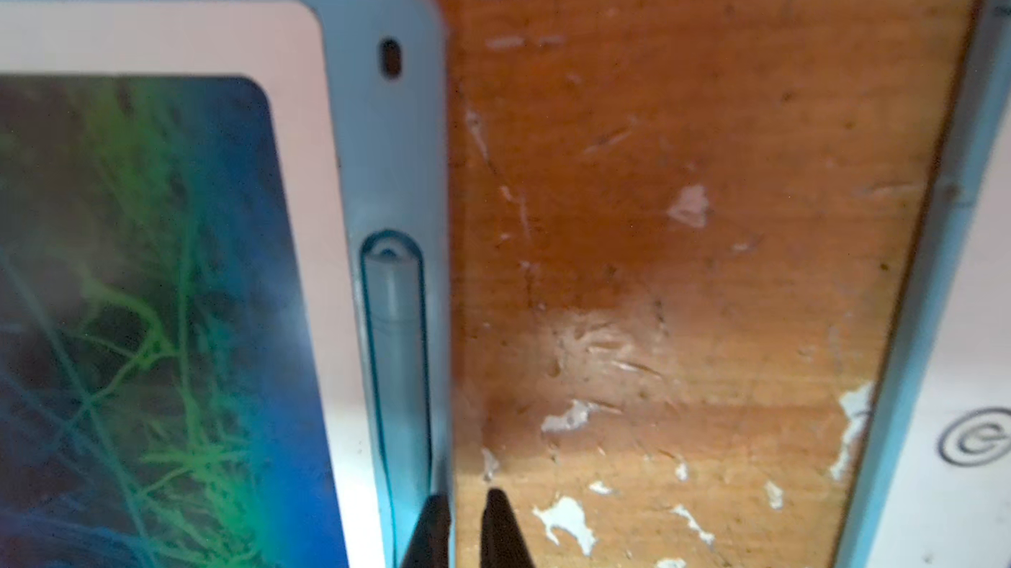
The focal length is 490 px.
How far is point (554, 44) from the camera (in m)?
0.07
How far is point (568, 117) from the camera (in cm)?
7.1
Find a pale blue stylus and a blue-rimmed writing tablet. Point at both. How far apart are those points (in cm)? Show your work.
Pale blue stylus: pixel (395, 331), depth ≈ 8.4 cm
Blue-rimmed writing tablet: pixel (54, 309), depth ≈ 8.6 cm
Difference in the image plane ≈ 6.1 cm
Depth difference = 8.6 - 8.4 = 0.2 cm
Distance = √(difference in the image plane² + depth difference²) = √(6.1² + 0.2²) = 6.1 cm
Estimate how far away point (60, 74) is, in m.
0.07
